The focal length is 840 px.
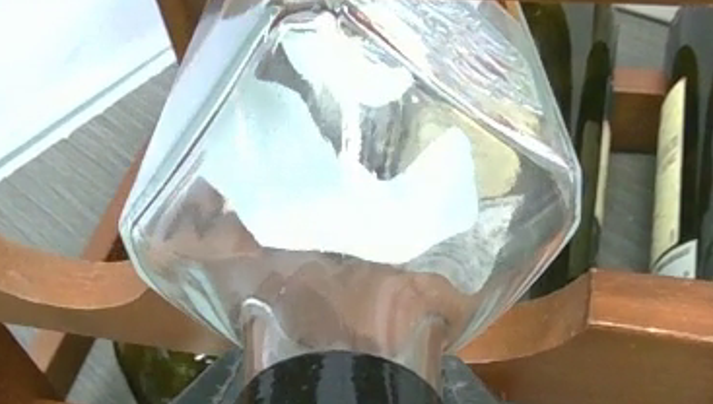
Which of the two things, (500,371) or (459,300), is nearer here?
(459,300)

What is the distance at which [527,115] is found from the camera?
0.439ft

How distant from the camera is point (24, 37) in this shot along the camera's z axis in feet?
1.706

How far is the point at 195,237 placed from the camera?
136 millimetres

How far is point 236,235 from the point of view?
5.18 inches

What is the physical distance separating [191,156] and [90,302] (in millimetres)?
93

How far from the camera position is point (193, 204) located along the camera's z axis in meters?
0.136

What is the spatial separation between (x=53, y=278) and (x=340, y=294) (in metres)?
0.126

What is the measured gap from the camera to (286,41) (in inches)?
5.18

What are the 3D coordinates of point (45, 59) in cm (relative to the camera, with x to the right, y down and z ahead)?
(-19.6, -8.9, 53.6)

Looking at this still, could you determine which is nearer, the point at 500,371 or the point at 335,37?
the point at 335,37

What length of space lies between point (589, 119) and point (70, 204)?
0.261 meters

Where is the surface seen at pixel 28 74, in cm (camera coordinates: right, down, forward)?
(-20.5, -7.9, 53.1)

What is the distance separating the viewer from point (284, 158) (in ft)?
0.429

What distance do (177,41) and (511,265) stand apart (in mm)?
300

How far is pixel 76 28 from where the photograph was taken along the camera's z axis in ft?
1.781

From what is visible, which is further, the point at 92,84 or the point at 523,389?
the point at 92,84

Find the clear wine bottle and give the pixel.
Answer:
(356, 181)
